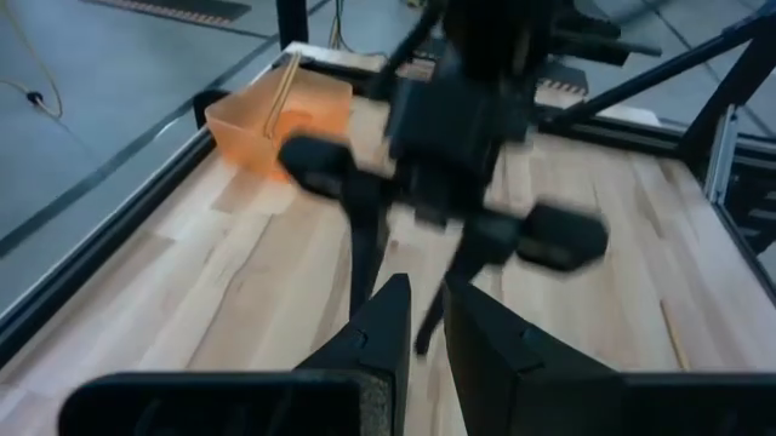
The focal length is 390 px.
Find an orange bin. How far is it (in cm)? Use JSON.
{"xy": [255, 116], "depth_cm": 56.1}
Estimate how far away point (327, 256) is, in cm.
43.1
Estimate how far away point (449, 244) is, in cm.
46.5
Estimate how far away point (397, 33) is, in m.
3.207
